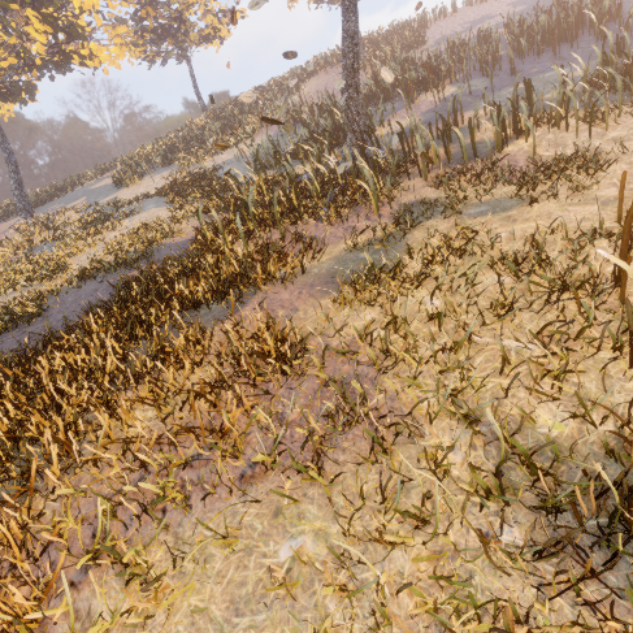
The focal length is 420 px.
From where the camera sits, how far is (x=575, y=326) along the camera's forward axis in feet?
13.5

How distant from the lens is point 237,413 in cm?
416

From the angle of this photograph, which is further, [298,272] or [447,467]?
[298,272]

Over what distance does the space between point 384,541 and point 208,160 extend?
2427cm

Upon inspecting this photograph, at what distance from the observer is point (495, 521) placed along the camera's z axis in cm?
281

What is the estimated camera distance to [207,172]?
1764cm

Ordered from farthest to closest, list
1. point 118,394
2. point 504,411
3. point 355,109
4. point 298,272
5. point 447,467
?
point 355,109 > point 298,272 > point 118,394 > point 504,411 > point 447,467

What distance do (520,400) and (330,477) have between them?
1.73 metres

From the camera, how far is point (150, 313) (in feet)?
23.7

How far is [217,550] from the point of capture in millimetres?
3296

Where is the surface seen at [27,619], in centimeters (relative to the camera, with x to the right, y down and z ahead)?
(-213, 224, 309)

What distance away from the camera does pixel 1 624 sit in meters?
3.02

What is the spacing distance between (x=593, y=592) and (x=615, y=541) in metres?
0.34

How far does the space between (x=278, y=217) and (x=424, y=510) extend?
7.60 metres

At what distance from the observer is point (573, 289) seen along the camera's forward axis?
4.27 metres

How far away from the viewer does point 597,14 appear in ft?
47.8

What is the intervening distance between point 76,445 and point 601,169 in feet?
27.9

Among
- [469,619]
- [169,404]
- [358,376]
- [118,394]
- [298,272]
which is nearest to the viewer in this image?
[469,619]

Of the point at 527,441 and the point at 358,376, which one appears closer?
the point at 527,441

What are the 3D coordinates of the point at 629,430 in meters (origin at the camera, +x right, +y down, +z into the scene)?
(2.28, 0.83, 3.02)

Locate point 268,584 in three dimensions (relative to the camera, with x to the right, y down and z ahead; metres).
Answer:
(-0.34, 1.91, 2.97)

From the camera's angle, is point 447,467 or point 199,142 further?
point 199,142

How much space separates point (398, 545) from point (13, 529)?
12.2 feet
